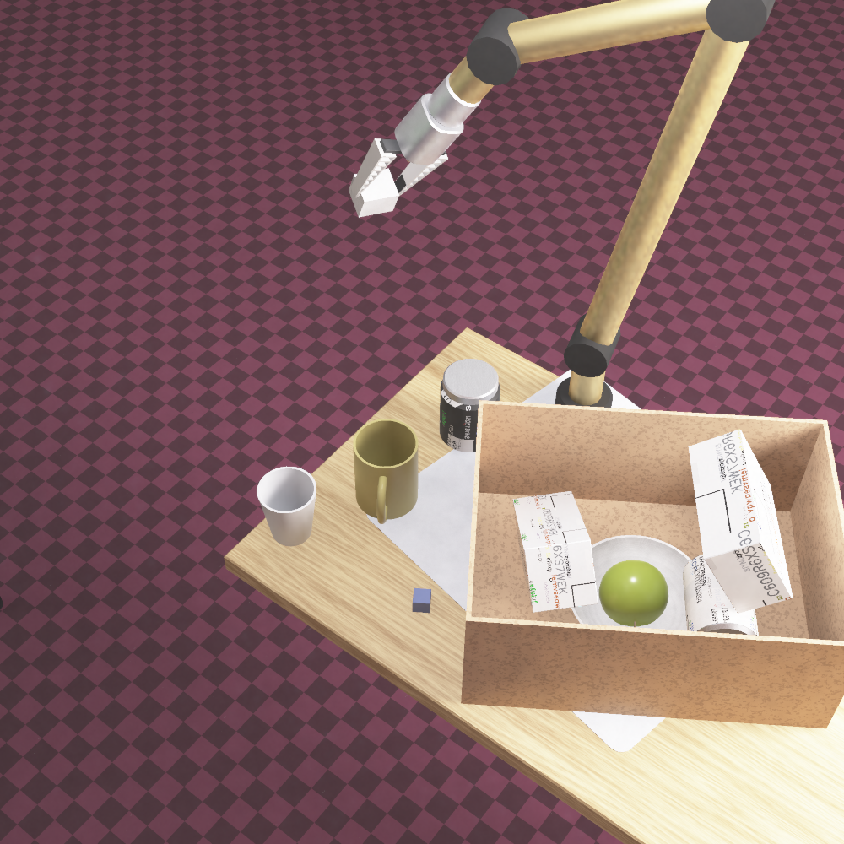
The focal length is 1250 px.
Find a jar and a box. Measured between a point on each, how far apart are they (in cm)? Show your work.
Jar: pixel (463, 401), depth ~ 155.2 cm
Box: pixel (738, 522), depth ~ 127.9 cm
Offset in the image plane ~ 30.0 cm
Depth offset = 155.2 - 127.9 = 27.3 cm
Total distance = sqrt(offset in the image plane**2 + depth offset**2) = sqrt(30.0**2 + 27.3**2) = 40.6 cm
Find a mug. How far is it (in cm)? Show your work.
Position in the image: (390, 483)
Edge pixels: (385, 419), (385, 522)
Apparent size = 522 - 419 = 103 px
True size ~ 12.8 cm
Distance from the camera = focal length * true size / apparent size = 1250 * 12.8 / 103 = 155.3 cm
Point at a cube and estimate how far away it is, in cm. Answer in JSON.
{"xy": [421, 600], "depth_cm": 145.5}
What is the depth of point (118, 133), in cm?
333.5
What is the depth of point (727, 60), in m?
1.213
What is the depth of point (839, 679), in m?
1.293
